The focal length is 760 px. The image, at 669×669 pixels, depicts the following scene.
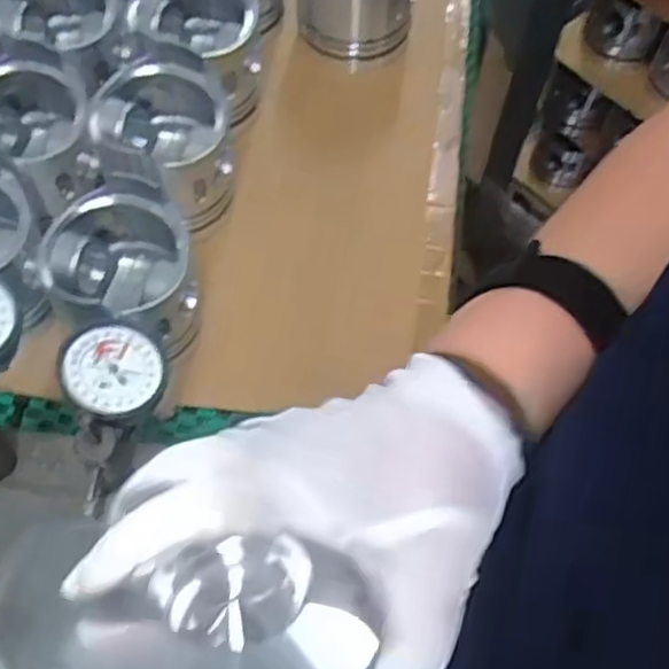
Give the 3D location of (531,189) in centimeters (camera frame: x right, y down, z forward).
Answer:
(36.3, -25.0, 148.6)

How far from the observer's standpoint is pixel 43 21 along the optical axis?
2.277ft

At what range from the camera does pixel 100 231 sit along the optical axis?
0.59 meters

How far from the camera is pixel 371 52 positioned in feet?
2.48

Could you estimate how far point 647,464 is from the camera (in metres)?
0.31

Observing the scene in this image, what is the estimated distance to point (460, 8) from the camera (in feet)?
2.72

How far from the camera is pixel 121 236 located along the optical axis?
1.960 feet

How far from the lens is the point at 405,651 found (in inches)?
8.73

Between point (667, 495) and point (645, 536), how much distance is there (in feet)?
0.06

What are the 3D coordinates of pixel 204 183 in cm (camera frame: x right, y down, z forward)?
(-10.2, -11.2, 61.5)

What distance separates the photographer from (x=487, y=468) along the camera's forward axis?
25.3 centimetres

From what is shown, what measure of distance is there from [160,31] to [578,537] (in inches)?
22.47

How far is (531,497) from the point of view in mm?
318

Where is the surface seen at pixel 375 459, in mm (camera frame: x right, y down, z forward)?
(14, 43, 249)
